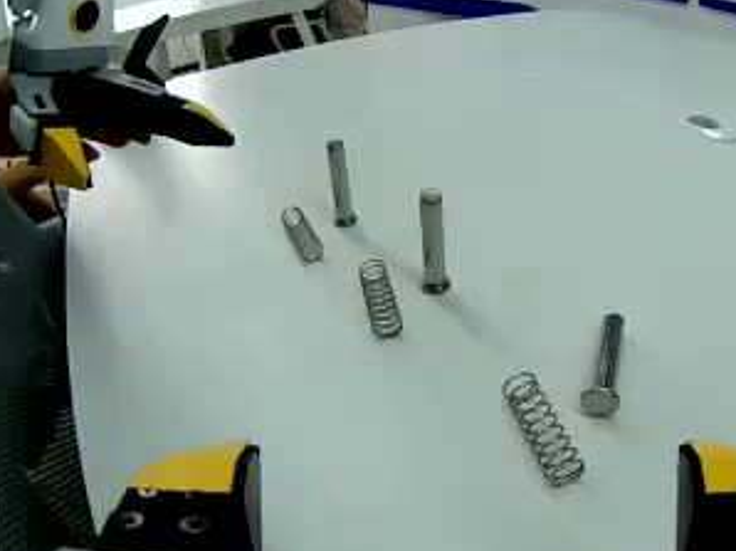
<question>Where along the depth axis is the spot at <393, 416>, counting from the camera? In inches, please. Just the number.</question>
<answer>9</answer>
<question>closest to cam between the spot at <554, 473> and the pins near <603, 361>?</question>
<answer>spot at <554, 473></answer>
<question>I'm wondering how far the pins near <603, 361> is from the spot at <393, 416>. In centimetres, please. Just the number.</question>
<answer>10</answer>
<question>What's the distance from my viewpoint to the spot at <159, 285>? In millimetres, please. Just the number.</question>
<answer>321</answer>
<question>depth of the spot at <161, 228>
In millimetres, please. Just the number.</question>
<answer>382</answer>
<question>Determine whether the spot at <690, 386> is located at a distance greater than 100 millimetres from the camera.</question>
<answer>Yes</answer>
